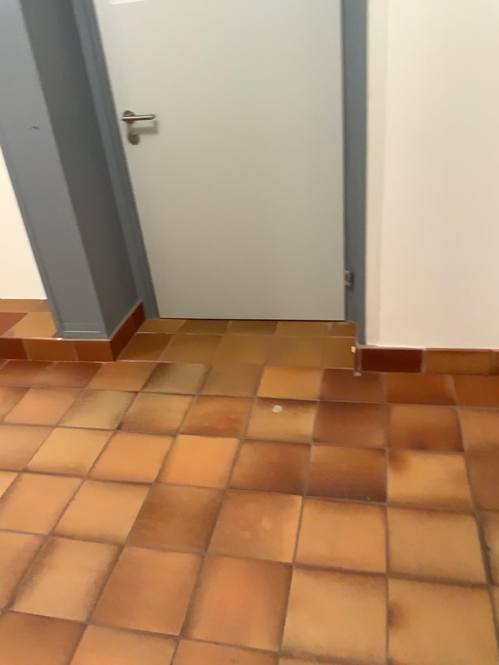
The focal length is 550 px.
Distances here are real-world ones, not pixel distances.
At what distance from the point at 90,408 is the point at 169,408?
327 mm

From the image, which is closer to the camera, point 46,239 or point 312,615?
point 312,615

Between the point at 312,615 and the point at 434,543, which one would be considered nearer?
the point at 312,615

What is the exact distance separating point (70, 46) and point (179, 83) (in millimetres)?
444

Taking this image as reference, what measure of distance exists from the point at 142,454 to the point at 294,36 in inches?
65.8

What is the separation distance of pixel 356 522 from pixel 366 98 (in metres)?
1.34

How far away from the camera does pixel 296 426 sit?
2.06 m

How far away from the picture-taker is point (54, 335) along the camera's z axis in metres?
2.65

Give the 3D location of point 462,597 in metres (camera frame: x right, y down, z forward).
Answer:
(0.54, 0.69, 1.41)

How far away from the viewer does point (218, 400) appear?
2.24 metres

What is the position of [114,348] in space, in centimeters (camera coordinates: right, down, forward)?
(-63, 11, 262)

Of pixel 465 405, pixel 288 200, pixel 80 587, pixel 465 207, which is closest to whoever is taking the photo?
pixel 80 587

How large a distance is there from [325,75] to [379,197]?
1.93 feet

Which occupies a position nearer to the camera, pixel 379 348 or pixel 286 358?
pixel 379 348

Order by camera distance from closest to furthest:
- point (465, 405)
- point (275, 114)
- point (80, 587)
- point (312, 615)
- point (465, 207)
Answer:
point (312, 615), point (80, 587), point (465, 207), point (465, 405), point (275, 114)

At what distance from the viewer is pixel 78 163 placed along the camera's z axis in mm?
2268

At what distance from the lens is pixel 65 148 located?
7.10ft

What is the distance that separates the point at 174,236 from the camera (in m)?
2.65

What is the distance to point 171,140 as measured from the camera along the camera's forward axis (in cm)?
242

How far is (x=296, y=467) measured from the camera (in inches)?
73.6

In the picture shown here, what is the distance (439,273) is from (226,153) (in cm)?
103

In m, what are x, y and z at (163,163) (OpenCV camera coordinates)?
(-0.38, -0.72, 2.48)

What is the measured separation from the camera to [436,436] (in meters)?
1.93
